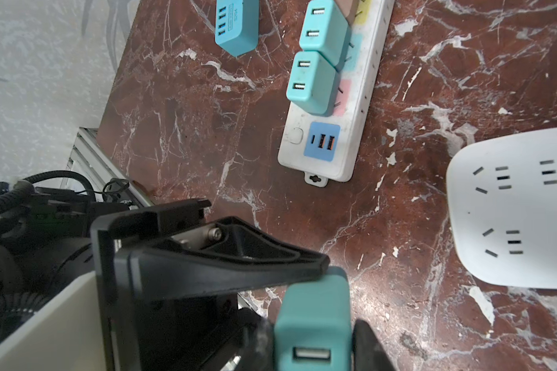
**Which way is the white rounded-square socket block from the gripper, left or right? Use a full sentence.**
With the gripper as reference, the white rounded-square socket block sits to the right.

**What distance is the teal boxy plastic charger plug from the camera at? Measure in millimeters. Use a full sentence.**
Relative to the camera, the teal boxy plastic charger plug sits at a depth of 95 mm.

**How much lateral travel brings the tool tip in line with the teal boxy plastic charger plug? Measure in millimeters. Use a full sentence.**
The TCP must translate sideways to align with the teal boxy plastic charger plug, by 2 mm right.

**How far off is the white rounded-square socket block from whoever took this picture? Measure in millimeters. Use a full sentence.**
The distance between the lens and the white rounded-square socket block is 176 mm.

